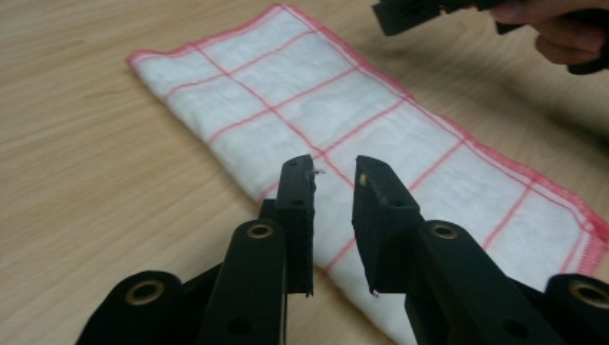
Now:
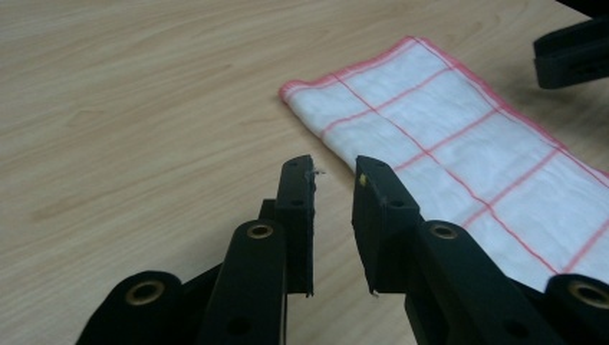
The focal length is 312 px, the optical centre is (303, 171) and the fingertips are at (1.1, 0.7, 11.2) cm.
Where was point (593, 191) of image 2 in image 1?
[433, 135]
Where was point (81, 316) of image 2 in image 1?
out of view
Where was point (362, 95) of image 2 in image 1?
[218, 61]
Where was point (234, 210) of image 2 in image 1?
[63, 181]
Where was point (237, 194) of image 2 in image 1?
[68, 165]
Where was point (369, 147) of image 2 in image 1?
[208, 107]
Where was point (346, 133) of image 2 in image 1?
[185, 95]
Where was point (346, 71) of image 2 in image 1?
[207, 40]
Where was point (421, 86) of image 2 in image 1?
[280, 50]
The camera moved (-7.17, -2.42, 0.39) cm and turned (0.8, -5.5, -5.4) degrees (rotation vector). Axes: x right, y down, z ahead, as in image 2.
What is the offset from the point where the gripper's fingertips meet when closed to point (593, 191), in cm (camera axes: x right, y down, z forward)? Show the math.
Match in image 1: (433, 135)
Lens distortion: small
With the camera's turn undone = (433, 135) rotated by (-0.8, 5.5, 5.4) degrees = (472, 152)
Shift in x = 472 − 593 = -121 px
Pixels from centre = 472 − 303 = 169 px
Depth = (focal length × move right − pixels from centre × move ahead) / shift = (312 × (-7.17) − 169 × 0.39) / (-121) = (-2237.04 − 65.91) / (-121) = -2302.95 / (-121) = 19.0 cm
Right of the camera ≈ 17.9 cm
Down from the camera ≈ 1.2 cm
From the fingertips = (right, down, depth) − fingertips = (17.9, 1.2, 19.0) − (1.1, 0.7, 11.2) = (16.8, 0.5, 7.8) cm
If I closed now, would that point be between the fingertips? no
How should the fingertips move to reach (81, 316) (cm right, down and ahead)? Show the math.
Match in image 1: out of view, so can't triangulate
Estimated depth ≈ 12.8 cm
Right of the camera = (x − centre x) × depth / focal length = (81 − 303) × 12.8 / 312 = -9.1 cm
Down from the camera = (y − centre y) × depth / focal length = (316 − 171) × 12.8 / 312 = 5.9 cm
From the fingertips = (right, down, depth) − fingertips = (-9.1, 5.9, 12.8) − (1.1, 0.7, 11.2) = (-10.2, 5.2, 1.6) cm
If I closed now, would that point be between the fingertips? no
